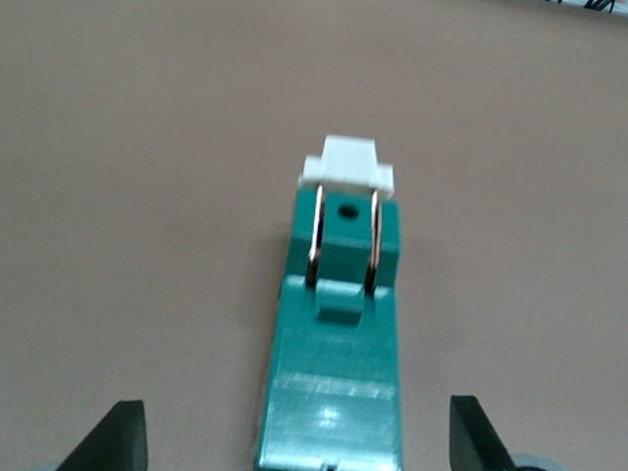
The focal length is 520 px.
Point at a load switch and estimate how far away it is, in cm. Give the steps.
Location: (337, 349)
Endpoints: (276, 315), (397, 334)
Size in the image = √((397 − 276)² + (334 − 315)²) = 122 px
Actual size ≈ 4.1 cm
Depth = focal length × actual size ÷ size in the image = 520 × 4.1 ÷ 122 = 17.5 cm
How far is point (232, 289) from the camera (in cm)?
21.8
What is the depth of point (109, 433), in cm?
12.8
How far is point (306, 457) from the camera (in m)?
0.142
